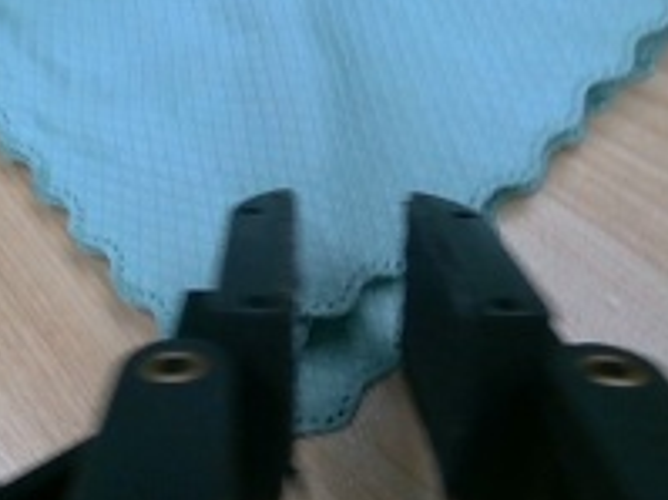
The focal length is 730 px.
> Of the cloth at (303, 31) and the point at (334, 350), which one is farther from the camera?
the cloth at (303, 31)
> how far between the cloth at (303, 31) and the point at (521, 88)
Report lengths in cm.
4.0 cm
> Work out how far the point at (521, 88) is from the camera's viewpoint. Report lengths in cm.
12.8 cm
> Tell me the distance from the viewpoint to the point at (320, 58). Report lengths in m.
0.130 m
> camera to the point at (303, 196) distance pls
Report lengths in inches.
4.5 in
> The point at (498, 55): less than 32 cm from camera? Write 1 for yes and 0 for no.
1
